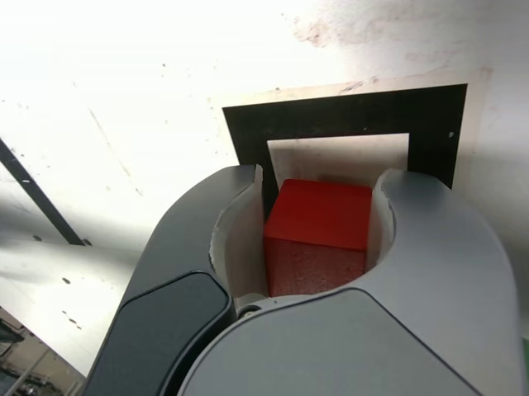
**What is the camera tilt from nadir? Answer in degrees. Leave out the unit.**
44

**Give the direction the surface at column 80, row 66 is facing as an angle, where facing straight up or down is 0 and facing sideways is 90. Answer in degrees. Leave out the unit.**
0

